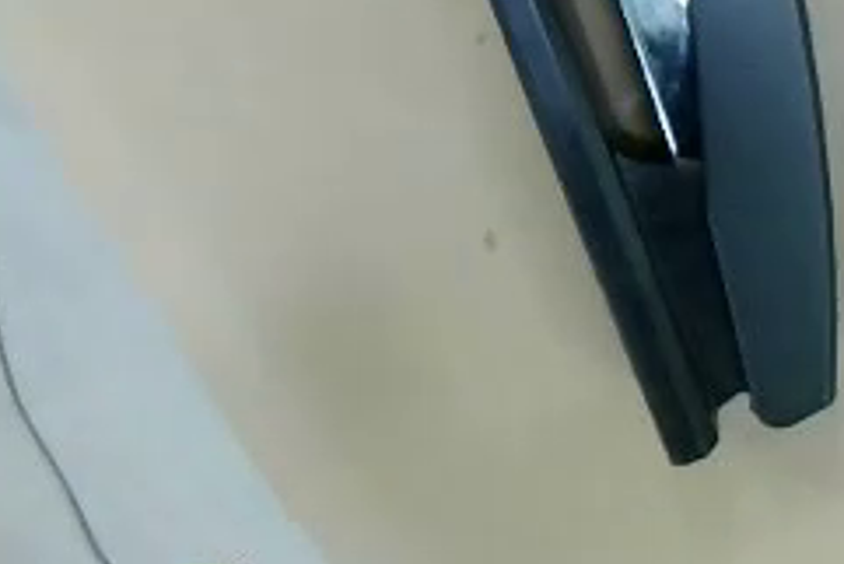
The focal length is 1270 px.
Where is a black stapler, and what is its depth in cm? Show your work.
Location: (702, 218)
Opposite edges: (548, 150), (811, 53)
Size in pixels = √((811 − 548)² + (150 − 53)²) = 280 px
Physical size ≈ 4.7 cm
Distance = focal length × physical size ÷ size in pixels = 1270 × 4.7 ÷ 280 = 21.3 cm
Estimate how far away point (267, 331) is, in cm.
26.6
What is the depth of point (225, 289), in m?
0.266
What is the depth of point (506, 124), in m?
0.245
